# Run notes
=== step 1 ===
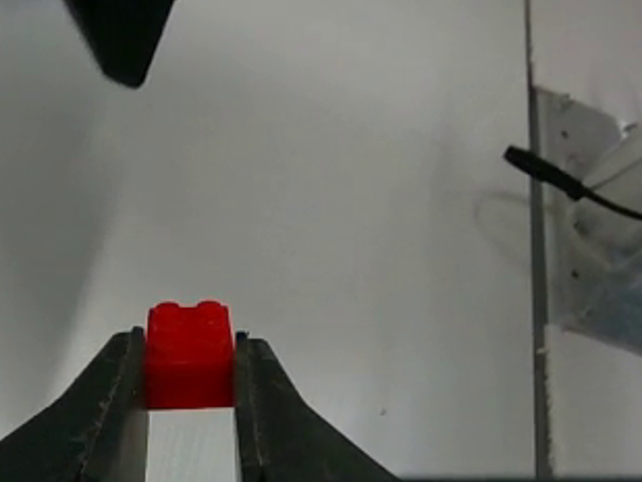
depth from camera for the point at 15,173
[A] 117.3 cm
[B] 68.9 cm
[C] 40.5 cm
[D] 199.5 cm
C
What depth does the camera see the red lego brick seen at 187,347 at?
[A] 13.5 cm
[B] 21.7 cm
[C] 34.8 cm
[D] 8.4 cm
A
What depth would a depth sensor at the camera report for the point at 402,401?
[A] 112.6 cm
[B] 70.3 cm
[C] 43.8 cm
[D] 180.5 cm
C
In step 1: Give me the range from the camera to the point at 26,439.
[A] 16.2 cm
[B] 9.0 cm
B
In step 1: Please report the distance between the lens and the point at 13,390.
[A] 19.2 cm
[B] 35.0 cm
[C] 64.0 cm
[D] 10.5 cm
B
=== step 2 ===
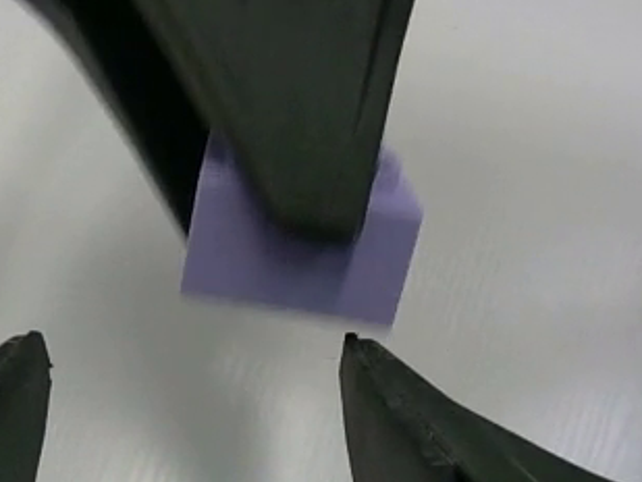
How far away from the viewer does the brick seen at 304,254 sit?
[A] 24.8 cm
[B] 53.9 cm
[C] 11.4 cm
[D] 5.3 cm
C
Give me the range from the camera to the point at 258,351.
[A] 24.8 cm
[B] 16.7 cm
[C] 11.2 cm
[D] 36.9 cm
D
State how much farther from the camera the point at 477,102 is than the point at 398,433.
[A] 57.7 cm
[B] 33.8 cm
B
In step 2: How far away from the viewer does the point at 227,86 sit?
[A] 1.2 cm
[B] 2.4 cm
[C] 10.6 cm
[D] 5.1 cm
C
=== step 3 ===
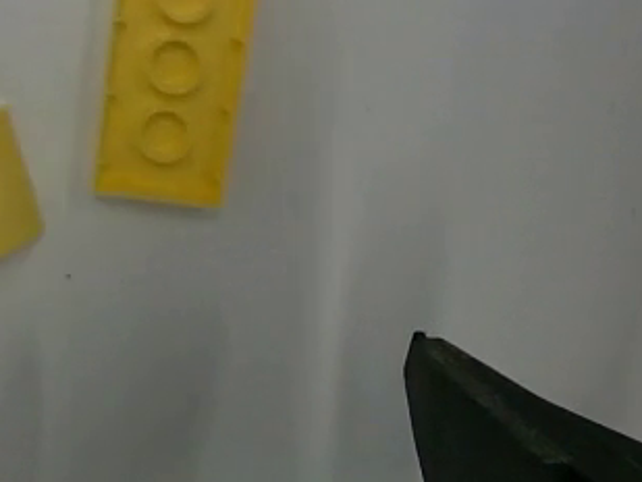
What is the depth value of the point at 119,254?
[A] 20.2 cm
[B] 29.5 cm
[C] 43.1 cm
A
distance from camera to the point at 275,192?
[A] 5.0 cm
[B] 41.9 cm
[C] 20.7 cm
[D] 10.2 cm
C
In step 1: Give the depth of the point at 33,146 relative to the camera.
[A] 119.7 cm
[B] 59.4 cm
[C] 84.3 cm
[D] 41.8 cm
D
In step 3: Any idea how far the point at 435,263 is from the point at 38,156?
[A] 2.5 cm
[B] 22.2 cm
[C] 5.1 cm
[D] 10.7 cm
D
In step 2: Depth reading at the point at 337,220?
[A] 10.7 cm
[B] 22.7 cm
A
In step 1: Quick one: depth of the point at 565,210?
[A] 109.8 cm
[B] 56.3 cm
B
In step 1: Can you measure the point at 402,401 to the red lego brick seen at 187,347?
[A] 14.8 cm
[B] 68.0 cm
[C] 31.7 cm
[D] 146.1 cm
C
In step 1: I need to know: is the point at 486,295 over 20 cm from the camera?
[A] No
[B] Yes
B
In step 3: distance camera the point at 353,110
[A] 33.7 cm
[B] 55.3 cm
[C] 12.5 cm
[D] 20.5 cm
D
